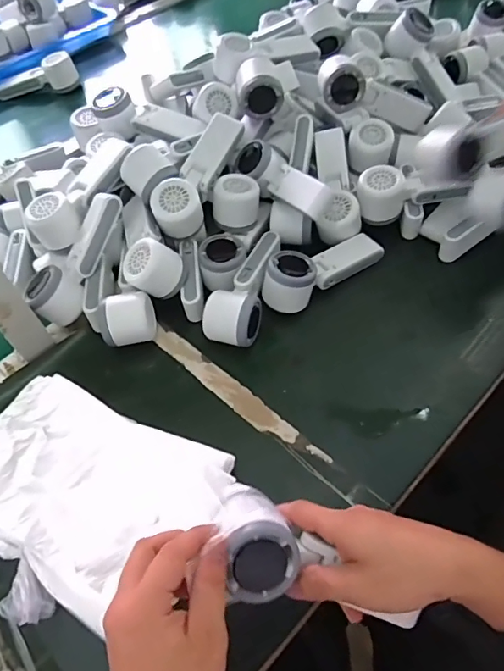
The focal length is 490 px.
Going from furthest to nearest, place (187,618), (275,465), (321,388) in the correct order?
1. (321,388)
2. (275,465)
3. (187,618)

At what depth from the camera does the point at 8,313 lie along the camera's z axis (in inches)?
20.68

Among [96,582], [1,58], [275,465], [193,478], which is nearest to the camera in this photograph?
[96,582]

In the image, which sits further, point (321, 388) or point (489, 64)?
point (489, 64)

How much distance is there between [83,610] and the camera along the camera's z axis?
0.384m

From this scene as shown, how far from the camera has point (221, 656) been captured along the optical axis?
0.945ft

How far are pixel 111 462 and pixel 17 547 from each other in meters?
0.102

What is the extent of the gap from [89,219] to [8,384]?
0.216 m

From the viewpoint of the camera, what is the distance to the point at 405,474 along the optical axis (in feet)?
1.537

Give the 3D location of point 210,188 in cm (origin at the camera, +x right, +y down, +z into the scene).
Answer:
(-5.1, -18.1, 61.6)

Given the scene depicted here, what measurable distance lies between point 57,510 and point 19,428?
0.334ft

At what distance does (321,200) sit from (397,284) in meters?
0.145

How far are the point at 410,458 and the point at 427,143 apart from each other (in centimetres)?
33.8

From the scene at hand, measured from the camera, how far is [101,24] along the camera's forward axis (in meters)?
1.124

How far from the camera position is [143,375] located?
0.563m

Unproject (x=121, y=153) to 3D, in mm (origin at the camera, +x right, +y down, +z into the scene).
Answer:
(-164, -228, 630)

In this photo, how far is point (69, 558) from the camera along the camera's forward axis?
0.395 meters

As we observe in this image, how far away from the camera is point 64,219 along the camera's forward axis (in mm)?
604

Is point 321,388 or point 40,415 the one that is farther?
point 321,388

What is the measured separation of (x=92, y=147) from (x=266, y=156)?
0.250 m

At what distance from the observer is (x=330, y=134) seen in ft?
2.228

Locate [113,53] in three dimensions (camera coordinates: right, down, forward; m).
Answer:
(-0.318, -0.649, 1.166)

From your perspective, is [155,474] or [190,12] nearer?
[155,474]
